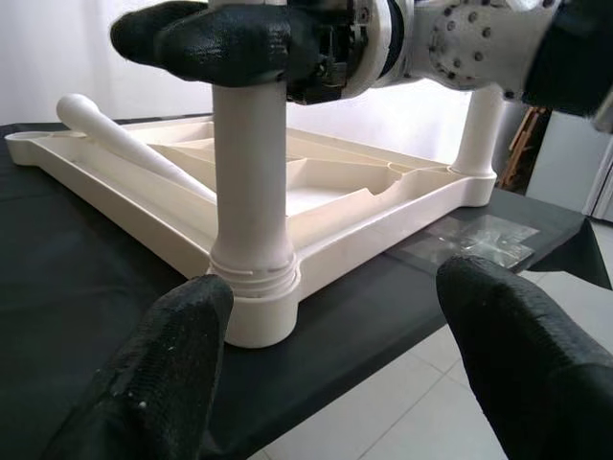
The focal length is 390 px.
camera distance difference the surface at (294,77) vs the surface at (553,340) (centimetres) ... 12.4
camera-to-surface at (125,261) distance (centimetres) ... 31.6
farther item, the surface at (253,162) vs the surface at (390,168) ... surface at (390,168)
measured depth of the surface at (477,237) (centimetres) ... 40.8
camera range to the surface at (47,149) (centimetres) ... 46.9
